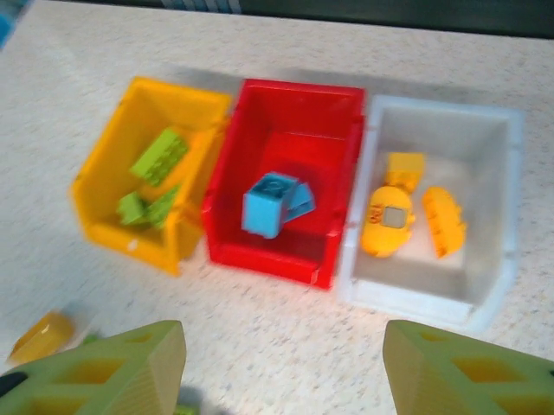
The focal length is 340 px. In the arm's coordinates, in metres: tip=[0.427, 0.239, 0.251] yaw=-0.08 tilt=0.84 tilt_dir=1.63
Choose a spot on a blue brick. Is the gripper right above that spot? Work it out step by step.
Blue brick: at (270, 203)
Where the gripper would land: (322, 340)
Gap right in the picture ≈ -0.035 m
Gap up in the picture ≈ 0.110 m
Picture right, in the arm's axes = (cos(yaw), sin(yaw)) = (cos(-0.08), sin(-0.08)) = (0.997, -0.080)
Picture up, in the arm's axes = (-sin(yaw), cos(yaw)) = (0.080, 0.997)
Move = gap right × picture right + gap up × picture up = -0.035 × (0.997, -0.080) + 0.110 × (0.080, 0.997) = (-0.026, 0.112) m
New position = tip + move = (0.427, 0.239) + (-0.026, 0.112) = (0.401, 0.351) m
Length of the move = √((-0.026)² + 0.112²) = 0.115 m
Lined up (within 0.02 m)? 0.115 ≥ 0.02, so no
